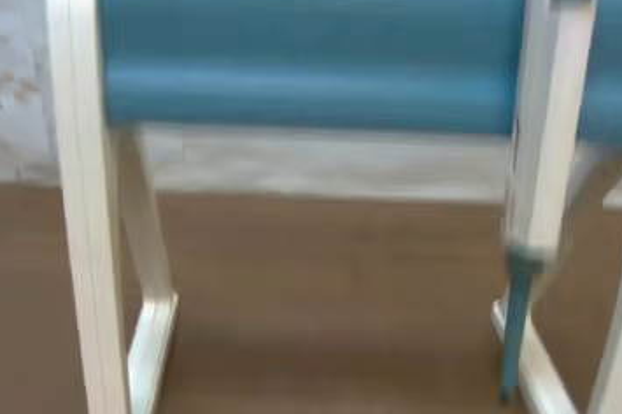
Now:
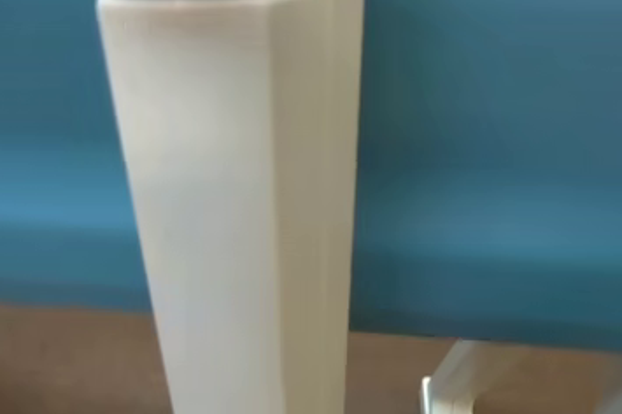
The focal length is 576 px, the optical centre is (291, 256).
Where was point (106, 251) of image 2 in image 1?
[465, 115]
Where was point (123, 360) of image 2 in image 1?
[282, 308]
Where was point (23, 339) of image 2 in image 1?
[204, 299]
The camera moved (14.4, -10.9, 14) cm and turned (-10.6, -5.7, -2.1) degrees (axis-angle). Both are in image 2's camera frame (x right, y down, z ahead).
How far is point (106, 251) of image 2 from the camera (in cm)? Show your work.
In image 1: (465, 115)
Lens distortion: small
Corrected for the turn = (465, 115) rotated by (10.6, 5.7, 2.1) degrees = (552, -4)
Parallax in x = 552 - 106 = 446 px
Pixels from centre = 552 - 291 = 261 px
Depth = (focal length * move right - pixels from centre * move ahead) / parallax = (576 * 14.4 - 261 * 14) / 446 = (8294.4 - 3654) / 446 = 4640.4 / 446 = 10.4 cm
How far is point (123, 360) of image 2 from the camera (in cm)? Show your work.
In image 1: (282, 308)
Lens distortion: small
Corrected for the turn = (282, 308) rotated by (10.6, 5.7, 2.1) degrees = (340, 202)
Parallax in x = 340 - 123 = 217 px
Pixels from centre = 340 - 291 = 49 px
Depth = (focal length * move right - pixels from centre * move ahead) / parallax = (576 * 14.4 - 49 * 14) / 217 = (8294.4 - 686) / 217 = 7608.4 / 217 = 35.1 cm
